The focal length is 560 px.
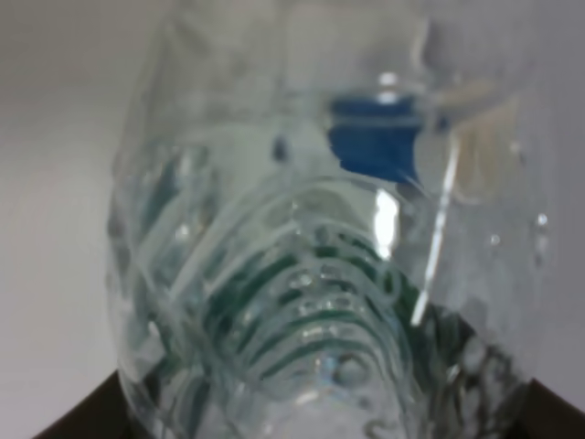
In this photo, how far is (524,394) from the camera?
0.317 ft

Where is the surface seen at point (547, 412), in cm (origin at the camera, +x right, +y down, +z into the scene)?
(4.1, 3.1, 9.1)

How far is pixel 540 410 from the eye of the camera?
93 mm

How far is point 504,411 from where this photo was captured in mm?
107

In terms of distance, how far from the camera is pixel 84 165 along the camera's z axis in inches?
7.52

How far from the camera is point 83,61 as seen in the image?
0.173 m

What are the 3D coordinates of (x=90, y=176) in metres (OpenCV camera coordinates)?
(-0.071, -0.015, 0.194)

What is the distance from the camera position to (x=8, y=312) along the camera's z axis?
0.630ft

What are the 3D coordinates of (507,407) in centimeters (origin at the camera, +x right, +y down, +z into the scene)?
(4.0, 3.5, 10.6)

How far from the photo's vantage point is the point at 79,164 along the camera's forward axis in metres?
0.190

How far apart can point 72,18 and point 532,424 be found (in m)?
0.155

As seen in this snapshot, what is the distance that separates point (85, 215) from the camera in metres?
0.198

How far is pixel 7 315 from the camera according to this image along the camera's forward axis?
192 mm
